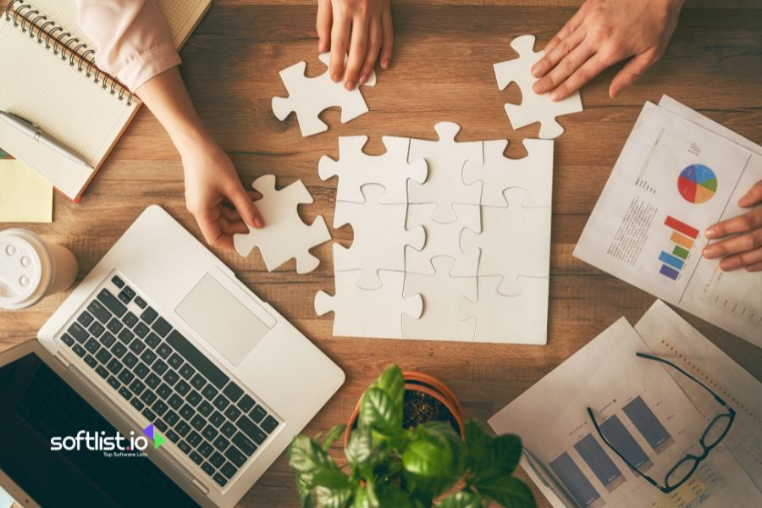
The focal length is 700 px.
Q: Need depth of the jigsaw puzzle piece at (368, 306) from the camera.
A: Looks like 86.7 cm.
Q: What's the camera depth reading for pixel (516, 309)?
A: 85.2 cm from the camera.
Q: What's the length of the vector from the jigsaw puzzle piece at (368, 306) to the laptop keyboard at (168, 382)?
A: About 26.7 cm, straight-line.
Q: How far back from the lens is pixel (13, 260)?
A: That's 84.5 cm.
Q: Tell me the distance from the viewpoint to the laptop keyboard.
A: The depth is 87.0 cm.
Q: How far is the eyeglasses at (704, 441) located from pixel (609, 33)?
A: Roughly 50.4 cm in a straight line.
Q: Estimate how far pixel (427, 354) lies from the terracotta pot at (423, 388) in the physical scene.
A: Somewhere around 9.0 cm.
